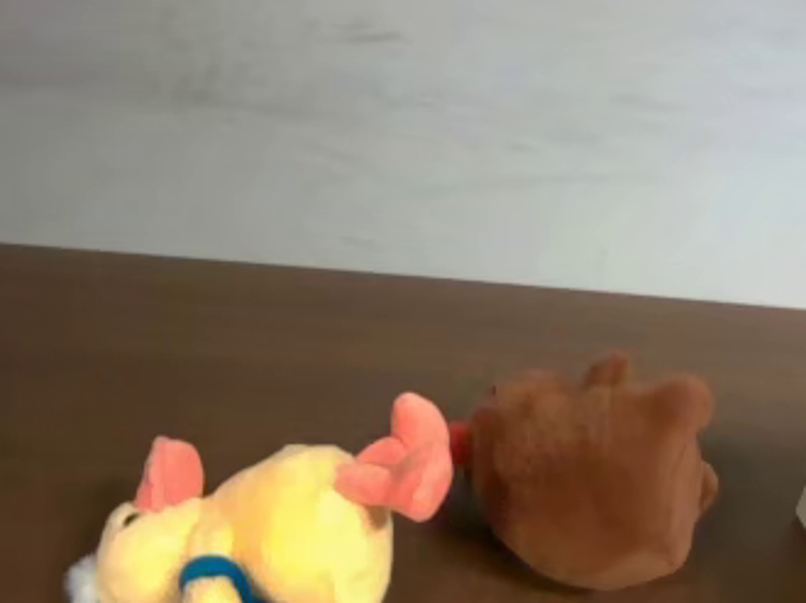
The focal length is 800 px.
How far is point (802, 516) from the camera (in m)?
0.406
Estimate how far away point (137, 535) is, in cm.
29.1
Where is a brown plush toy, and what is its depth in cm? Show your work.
Location: (594, 479)
Opposite edges: (480, 500), (700, 453)
Apparent size = √((700 - 480)² + (500 - 453)²) = 225 px
True size ≈ 9.6 cm
Depth = focal length × true size / apparent size = 800 × 9.6 / 225 = 34.1 cm
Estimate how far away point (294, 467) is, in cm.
29.5
